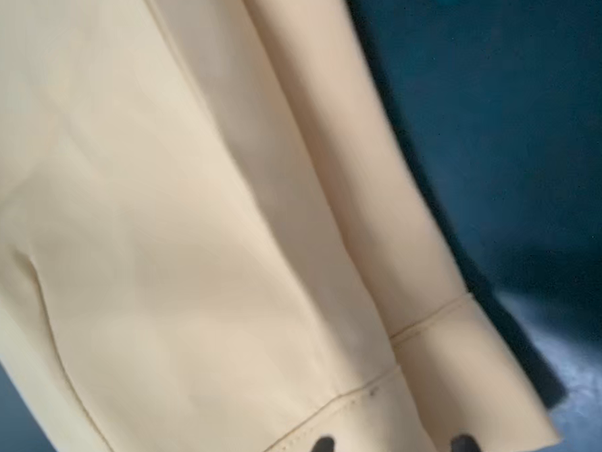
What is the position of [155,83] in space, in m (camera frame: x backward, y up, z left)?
(-0.136, 0.038, 0.039)

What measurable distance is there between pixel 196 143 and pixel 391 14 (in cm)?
6.2

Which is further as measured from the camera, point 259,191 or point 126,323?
point 126,323

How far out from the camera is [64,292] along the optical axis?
19.5 cm

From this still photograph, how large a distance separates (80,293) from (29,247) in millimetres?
33

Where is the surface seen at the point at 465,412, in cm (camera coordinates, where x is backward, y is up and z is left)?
(-11.8, -4.7, -4.5)

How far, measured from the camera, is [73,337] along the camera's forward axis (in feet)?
0.647

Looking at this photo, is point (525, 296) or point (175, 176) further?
point (175, 176)

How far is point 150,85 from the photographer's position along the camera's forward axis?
137mm

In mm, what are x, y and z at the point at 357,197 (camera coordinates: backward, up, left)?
(-125, 7, -17)

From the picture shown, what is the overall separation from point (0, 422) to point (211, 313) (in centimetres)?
25.2

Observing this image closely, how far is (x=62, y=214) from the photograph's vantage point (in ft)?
0.604

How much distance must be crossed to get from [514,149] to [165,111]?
9.6 cm

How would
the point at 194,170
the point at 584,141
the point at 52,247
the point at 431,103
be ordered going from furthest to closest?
the point at 52,247 → the point at 194,170 → the point at 431,103 → the point at 584,141

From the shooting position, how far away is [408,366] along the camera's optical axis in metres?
0.122

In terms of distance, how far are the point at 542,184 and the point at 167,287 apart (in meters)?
0.117

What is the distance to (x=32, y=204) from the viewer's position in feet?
0.642

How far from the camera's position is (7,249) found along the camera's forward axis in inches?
8.34

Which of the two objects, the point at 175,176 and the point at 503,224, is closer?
the point at 503,224

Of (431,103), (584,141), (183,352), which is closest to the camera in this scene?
(584,141)

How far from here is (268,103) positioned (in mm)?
123

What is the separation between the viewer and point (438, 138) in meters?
0.116

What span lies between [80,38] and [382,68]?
93 millimetres
